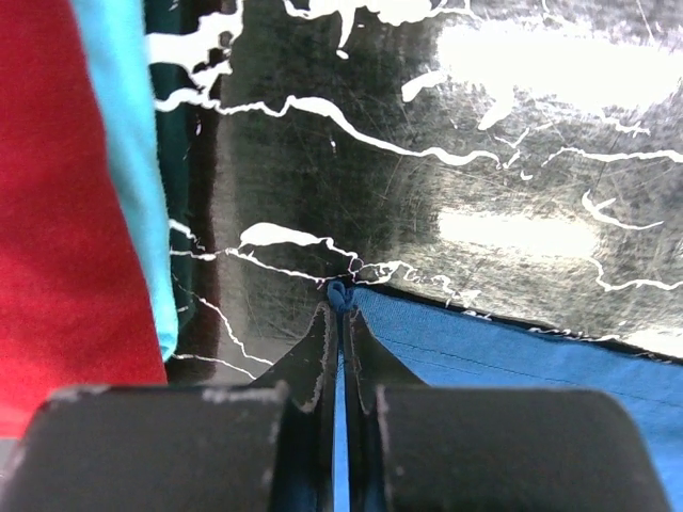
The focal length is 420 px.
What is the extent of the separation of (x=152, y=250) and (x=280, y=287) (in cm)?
4.5

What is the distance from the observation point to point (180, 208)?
5.38 inches

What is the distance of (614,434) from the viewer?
0.032 m

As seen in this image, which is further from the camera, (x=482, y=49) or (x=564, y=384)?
(x=564, y=384)

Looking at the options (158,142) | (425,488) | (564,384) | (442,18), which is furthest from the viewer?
(564,384)

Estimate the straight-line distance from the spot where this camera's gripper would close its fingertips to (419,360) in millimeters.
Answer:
40

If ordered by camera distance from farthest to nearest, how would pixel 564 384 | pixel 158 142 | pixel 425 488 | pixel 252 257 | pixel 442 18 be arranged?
pixel 564 384 > pixel 252 257 > pixel 158 142 > pixel 442 18 > pixel 425 488

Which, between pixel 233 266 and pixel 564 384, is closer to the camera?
pixel 233 266

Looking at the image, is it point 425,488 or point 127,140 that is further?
point 127,140

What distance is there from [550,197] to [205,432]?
124mm

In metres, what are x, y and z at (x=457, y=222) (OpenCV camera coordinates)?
(0.035, -0.012, 0.133)

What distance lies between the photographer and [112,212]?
0.097 meters

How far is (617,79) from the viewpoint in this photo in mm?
107

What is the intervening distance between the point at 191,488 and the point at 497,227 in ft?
0.402

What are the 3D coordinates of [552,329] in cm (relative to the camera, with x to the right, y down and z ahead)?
(7.7, 2.5, 15.5)

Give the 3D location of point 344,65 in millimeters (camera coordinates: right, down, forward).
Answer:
(0, -51, 110)

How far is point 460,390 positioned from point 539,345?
0.141 metres

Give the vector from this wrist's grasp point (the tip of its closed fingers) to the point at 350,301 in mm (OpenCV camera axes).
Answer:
(3, -5, 2)

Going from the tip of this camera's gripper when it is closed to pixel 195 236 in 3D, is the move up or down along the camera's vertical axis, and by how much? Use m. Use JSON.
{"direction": "up", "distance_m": 0.028}

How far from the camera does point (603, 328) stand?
0.153 metres

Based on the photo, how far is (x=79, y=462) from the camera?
1.20 inches

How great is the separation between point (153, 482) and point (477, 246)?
0.406ft

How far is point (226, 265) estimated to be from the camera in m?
0.148

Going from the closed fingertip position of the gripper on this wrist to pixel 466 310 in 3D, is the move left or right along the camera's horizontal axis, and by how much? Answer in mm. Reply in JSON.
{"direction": "right", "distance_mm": 46}

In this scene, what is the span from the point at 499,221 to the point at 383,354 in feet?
0.206

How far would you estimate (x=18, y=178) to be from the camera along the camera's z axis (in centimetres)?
7.5

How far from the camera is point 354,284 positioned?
149mm
